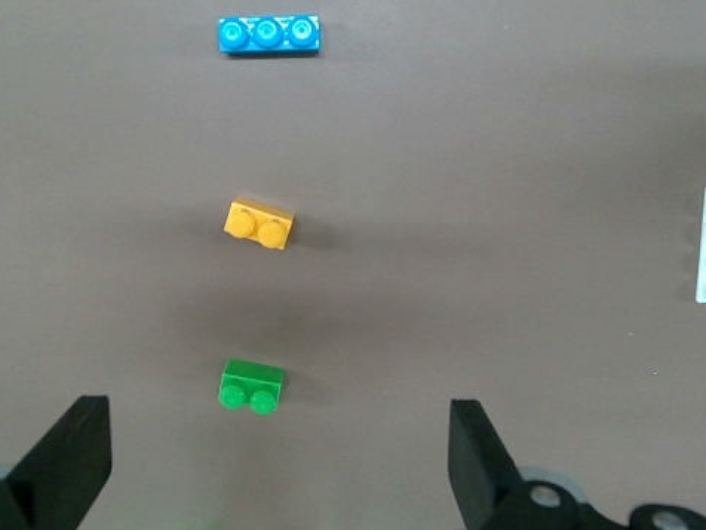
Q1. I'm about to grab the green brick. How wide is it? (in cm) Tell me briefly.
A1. I'd put it at 4.3 cm.

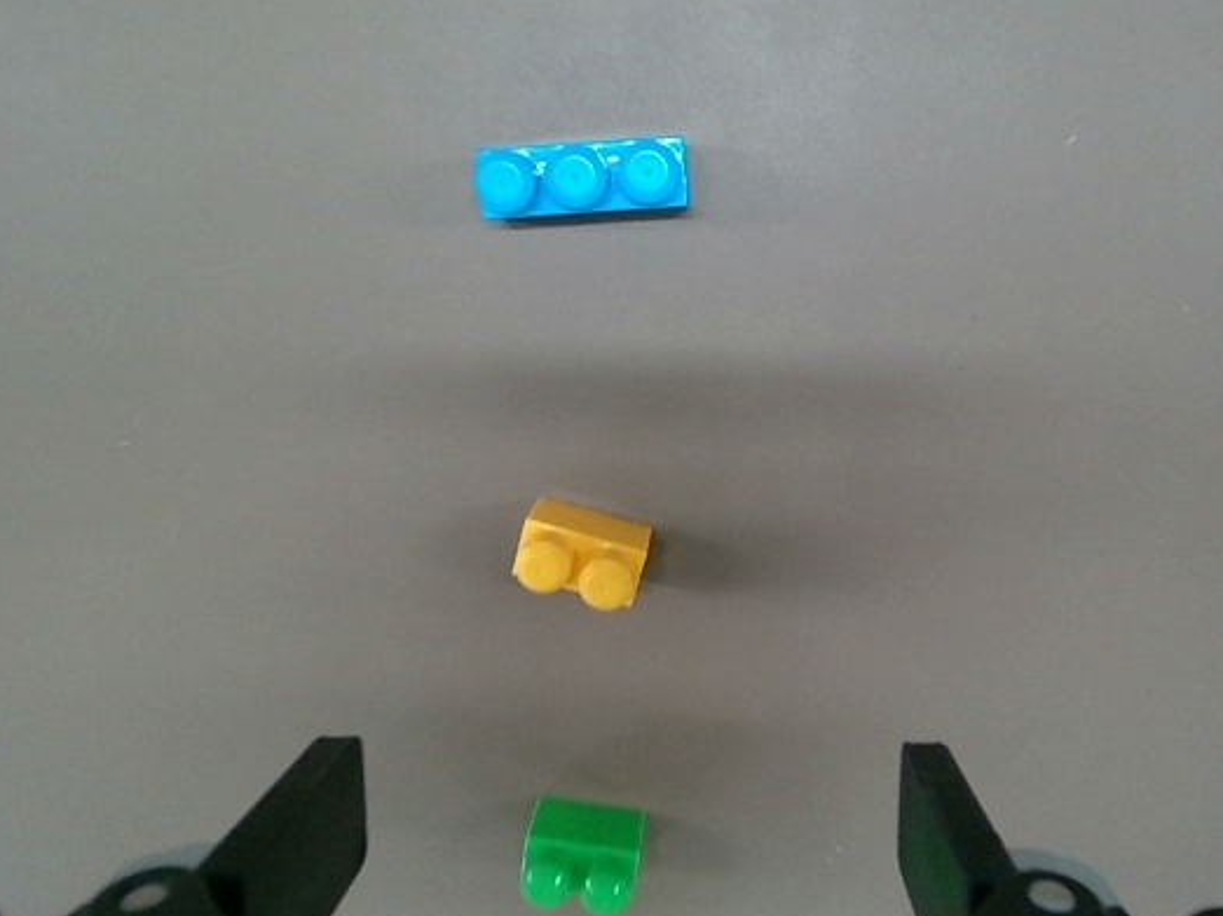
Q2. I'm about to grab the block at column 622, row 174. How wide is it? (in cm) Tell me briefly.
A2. I'd put it at 3.1 cm.

